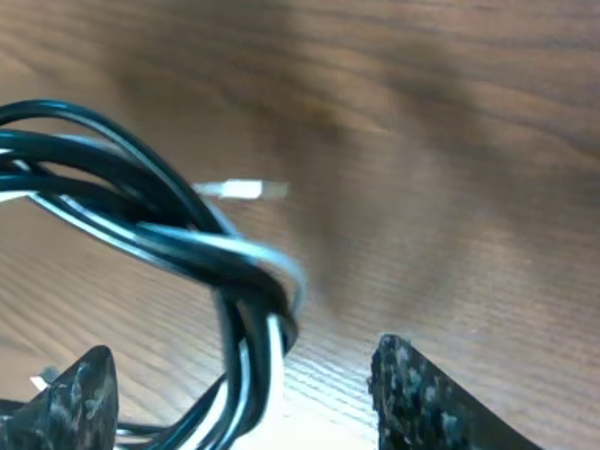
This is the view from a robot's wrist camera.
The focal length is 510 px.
Query: Determine whether pixel column 152, row 79 is positioned at a distance of less than 200 mm from the camera.
[A] Yes
[B] No
Result: [B] No
Query: Who's closer to the camera, pixel column 151, row 137 or pixel column 439, row 348?
[A] pixel column 439, row 348
[B] pixel column 151, row 137
Result: [A] pixel column 439, row 348
Query: How far is pixel column 534, row 372 from where the picture was taken?
[A] 325 mm
[B] 482 mm
[C] 714 mm
[D] 219 mm
Result: [D] 219 mm
Query: Okay, pixel column 213, row 433 versus pixel column 412, row 309: which one's closer to the camera?
[A] pixel column 412, row 309
[B] pixel column 213, row 433
Result: [B] pixel column 213, row 433
Query: dist pixel column 534, row 372 to pixel column 152, row 79?
[A] 258 mm
[B] 484 mm
Result: [A] 258 mm
